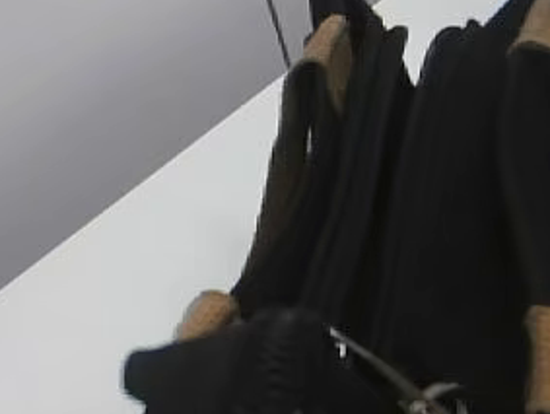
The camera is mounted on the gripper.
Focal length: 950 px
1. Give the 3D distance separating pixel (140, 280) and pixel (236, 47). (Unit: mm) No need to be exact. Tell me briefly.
Around 258 mm, point to point.
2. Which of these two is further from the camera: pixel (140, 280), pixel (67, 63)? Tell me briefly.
That's pixel (67, 63).
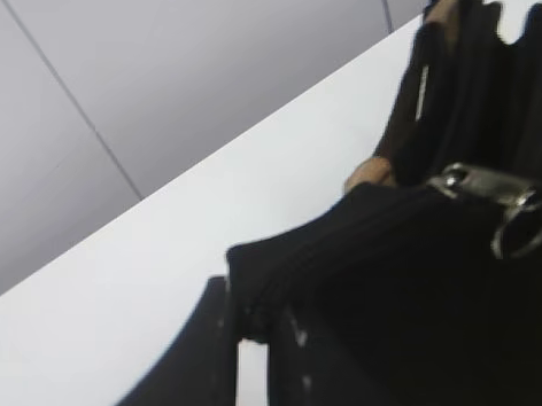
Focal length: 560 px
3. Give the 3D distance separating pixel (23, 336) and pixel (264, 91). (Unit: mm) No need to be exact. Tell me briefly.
Around 363 mm, point to point.
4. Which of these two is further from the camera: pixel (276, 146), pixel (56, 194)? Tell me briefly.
That's pixel (56, 194).
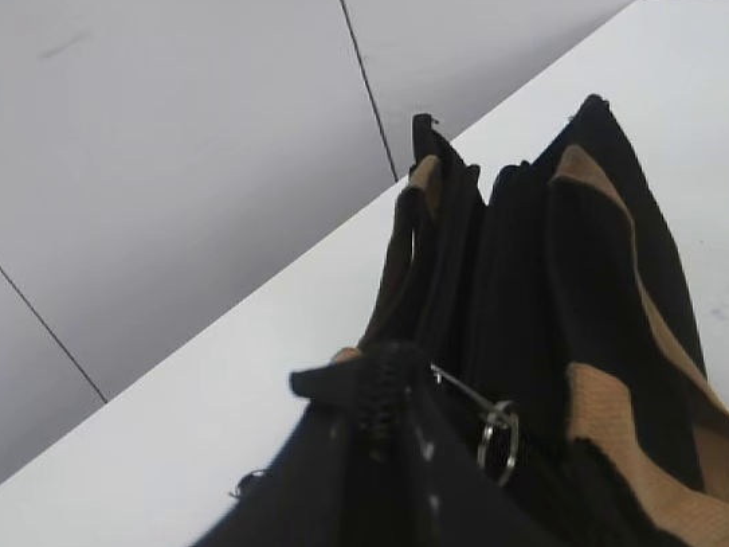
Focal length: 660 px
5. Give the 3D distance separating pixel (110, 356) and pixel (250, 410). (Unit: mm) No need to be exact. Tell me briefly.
Around 220 mm, point to point.
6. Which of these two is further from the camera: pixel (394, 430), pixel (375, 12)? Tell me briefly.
That's pixel (375, 12).
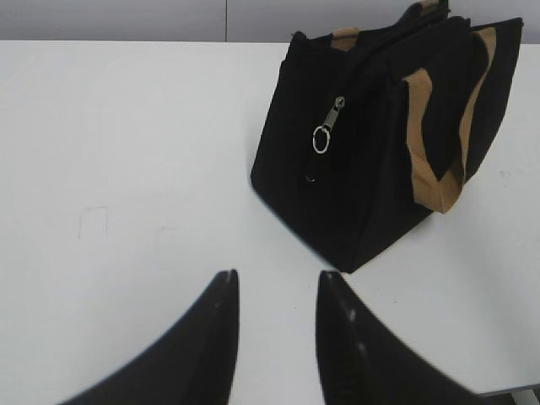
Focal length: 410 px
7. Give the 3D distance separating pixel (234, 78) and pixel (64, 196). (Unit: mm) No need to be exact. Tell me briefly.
Around 292 mm, point to point.
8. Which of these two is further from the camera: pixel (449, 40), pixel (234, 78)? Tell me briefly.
That's pixel (234, 78).
